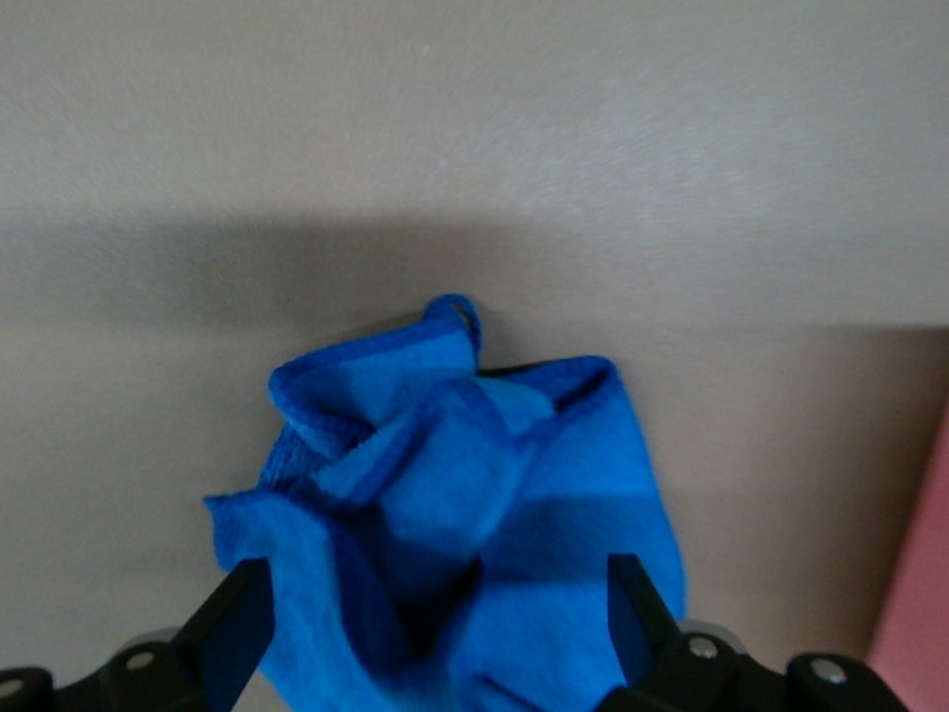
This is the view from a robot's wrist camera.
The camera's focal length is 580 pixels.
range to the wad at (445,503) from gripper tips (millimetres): 28
